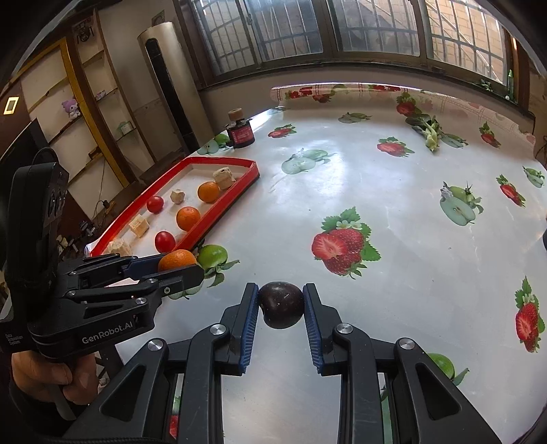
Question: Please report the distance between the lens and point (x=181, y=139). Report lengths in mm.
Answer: 1751 mm

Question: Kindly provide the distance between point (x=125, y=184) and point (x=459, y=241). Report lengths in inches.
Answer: 92.8 in

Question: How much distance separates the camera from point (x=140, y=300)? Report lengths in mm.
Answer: 92 mm

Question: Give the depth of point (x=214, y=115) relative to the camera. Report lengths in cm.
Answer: 186.3 cm

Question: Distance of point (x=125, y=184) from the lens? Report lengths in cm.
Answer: 166.1 cm

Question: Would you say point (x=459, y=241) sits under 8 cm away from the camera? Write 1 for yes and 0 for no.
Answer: 0

